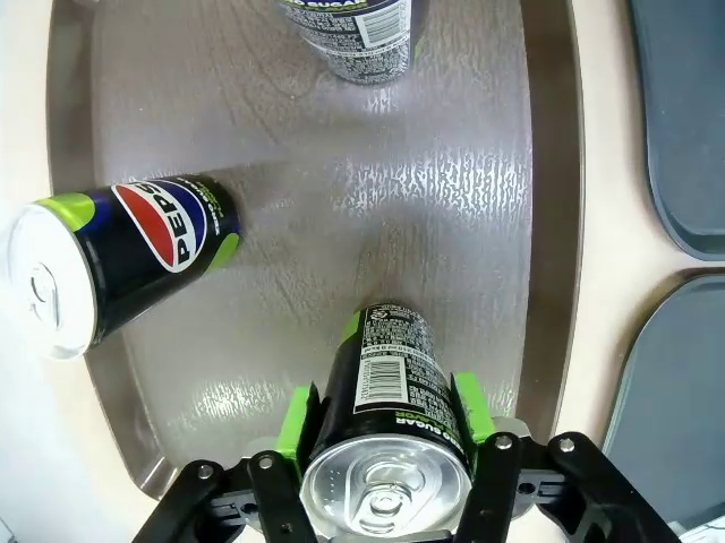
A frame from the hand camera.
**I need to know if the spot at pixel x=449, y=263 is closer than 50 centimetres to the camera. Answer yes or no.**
yes

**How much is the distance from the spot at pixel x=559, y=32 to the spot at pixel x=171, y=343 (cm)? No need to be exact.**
28

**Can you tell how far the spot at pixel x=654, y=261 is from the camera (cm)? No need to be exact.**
20

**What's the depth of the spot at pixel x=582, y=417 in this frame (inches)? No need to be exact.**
9

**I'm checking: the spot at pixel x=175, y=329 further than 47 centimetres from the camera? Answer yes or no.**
no

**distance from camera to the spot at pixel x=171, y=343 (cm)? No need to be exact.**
23

